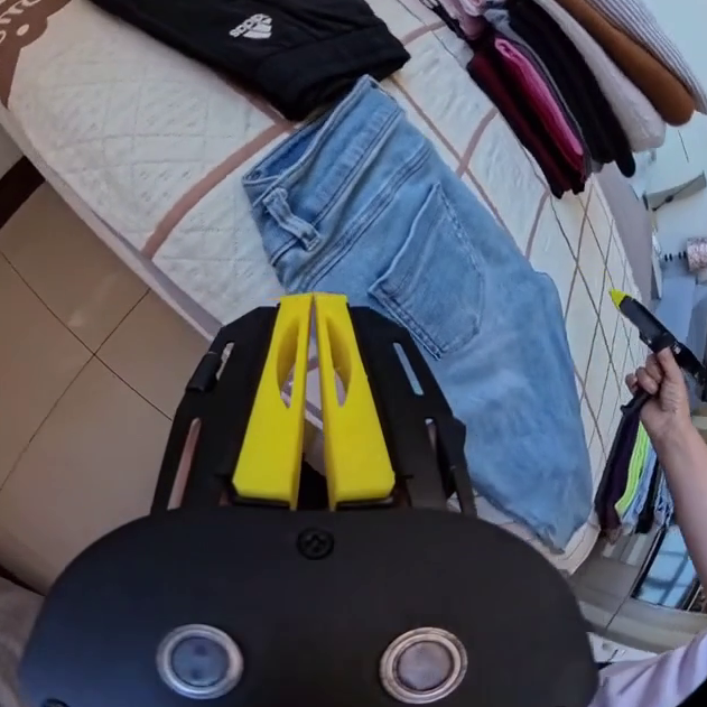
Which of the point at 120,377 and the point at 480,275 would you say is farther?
the point at 120,377

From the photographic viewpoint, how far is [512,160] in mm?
503

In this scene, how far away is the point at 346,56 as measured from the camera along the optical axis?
257 millimetres

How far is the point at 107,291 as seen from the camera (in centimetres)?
71.0

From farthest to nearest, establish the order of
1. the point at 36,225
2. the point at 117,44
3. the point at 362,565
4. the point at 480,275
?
the point at 36,225 → the point at 480,275 → the point at 117,44 → the point at 362,565

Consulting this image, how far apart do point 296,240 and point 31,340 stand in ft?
3.136

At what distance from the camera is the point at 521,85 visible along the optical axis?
0.426 meters

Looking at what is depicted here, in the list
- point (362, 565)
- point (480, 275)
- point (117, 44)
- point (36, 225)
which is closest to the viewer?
point (362, 565)

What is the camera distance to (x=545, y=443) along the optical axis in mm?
547

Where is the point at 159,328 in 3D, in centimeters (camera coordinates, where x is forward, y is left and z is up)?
(80.3, 56.3, 5.8)

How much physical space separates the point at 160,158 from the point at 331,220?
0.177 meters

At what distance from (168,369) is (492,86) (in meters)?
1.092

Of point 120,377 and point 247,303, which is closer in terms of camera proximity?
point 247,303

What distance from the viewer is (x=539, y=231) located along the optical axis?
549 mm

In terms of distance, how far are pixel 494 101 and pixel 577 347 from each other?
1.882ft

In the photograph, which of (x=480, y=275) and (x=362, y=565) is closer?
(x=362, y=565)

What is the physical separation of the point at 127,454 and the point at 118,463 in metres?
0.046

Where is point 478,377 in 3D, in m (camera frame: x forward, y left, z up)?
(0.414, -0.169, -0.035)

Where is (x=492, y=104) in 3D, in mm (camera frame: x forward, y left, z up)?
(472, -302, 471)

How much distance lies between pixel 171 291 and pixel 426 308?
0.282 meters

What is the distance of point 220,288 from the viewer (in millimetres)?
290

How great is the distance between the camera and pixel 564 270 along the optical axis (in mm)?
613

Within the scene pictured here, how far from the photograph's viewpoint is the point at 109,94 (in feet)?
0.569
